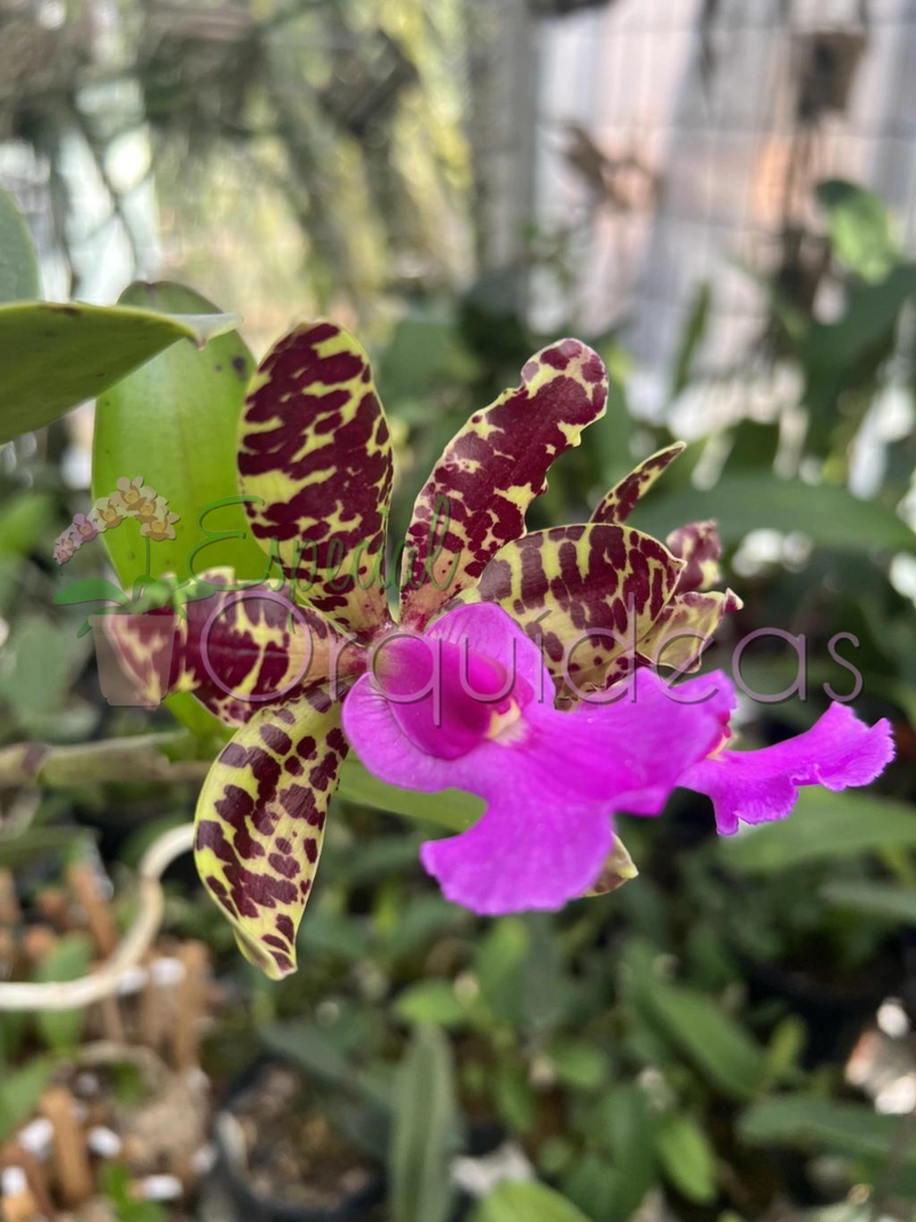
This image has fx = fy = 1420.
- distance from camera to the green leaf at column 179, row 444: 22.1 cm
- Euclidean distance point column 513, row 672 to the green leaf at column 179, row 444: 6.9 cm
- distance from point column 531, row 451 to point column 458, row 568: 2.0 cm
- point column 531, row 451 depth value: 19.8 cm
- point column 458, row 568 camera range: 20.5 cm
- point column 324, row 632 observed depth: 20.4 cm
